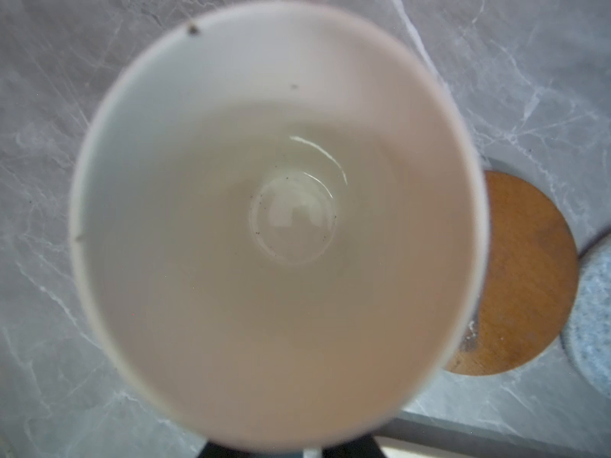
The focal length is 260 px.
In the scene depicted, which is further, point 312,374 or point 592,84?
point 592,84

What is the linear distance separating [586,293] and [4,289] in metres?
0.364

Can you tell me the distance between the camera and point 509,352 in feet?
0.506

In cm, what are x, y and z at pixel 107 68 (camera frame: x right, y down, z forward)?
(-12.6, -9.6, 15.4)

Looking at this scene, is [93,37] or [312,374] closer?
[312,374]

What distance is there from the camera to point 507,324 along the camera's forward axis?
0.503 ft

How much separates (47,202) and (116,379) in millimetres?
119

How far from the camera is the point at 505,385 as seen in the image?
0.547ft

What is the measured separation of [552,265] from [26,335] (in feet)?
1.085

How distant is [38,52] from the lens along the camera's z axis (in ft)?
0.502

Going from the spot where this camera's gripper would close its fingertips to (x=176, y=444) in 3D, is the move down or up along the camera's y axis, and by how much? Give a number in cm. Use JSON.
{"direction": "down", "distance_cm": 8.5}

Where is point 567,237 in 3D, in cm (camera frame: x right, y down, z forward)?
(14.4, 0.4, 15.1)

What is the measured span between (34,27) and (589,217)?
36.0cm

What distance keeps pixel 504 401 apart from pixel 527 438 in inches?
1.01

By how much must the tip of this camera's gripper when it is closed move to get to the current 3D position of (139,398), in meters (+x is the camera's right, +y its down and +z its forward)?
(-0.105, 0.057, 0.072)

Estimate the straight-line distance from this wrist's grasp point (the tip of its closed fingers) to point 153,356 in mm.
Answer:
52

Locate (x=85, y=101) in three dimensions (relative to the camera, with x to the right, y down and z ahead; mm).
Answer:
(-142, -77, 155)

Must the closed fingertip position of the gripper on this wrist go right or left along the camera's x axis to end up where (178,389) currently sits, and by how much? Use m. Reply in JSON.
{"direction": "left", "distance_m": 0.021}

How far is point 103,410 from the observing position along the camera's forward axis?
16.7 centimetres

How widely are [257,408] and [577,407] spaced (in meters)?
0.217

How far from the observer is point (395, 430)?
0.549ft

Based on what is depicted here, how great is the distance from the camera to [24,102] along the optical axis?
0.155 m

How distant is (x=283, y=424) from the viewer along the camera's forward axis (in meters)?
0.055

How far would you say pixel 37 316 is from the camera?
0.536 ft
